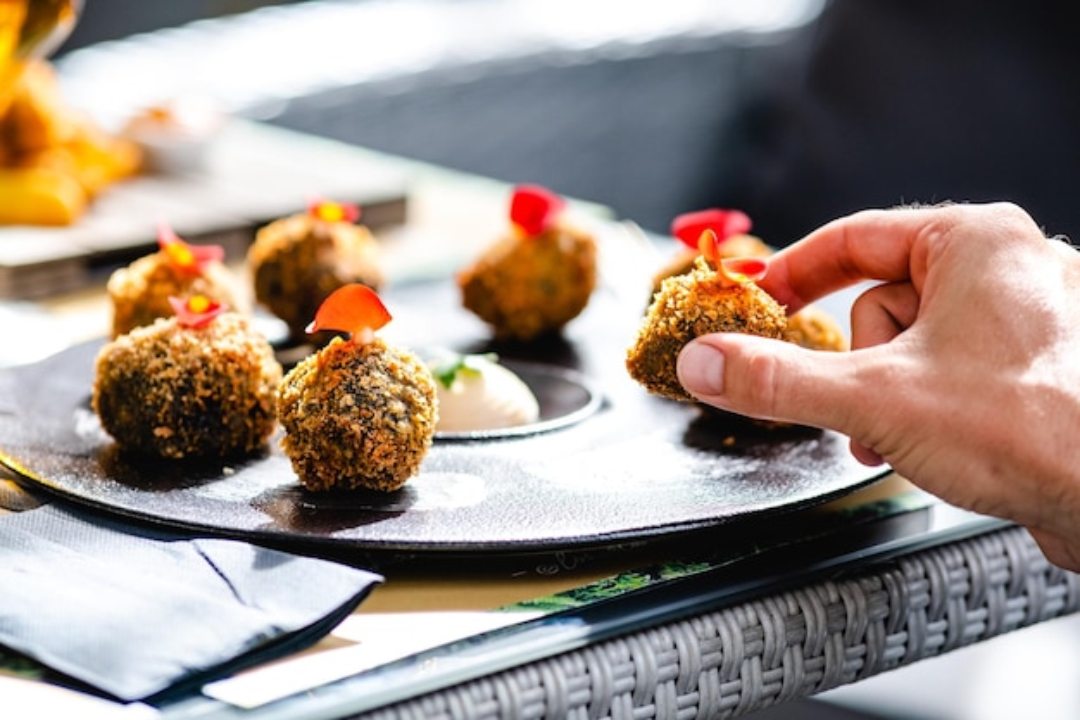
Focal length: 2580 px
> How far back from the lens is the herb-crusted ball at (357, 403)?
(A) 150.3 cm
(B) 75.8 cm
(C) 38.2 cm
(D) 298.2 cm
B
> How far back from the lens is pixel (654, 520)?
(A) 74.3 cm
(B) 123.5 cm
A
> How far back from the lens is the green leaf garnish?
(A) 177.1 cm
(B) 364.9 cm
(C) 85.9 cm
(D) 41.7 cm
C
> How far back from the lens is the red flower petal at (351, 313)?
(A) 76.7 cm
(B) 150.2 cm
A
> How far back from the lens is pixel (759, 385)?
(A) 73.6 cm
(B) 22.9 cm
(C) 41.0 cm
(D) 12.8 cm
A
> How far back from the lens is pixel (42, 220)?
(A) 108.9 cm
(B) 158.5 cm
A
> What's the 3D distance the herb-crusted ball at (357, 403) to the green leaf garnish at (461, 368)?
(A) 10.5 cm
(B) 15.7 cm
A
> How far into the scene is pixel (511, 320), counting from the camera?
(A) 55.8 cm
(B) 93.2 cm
B
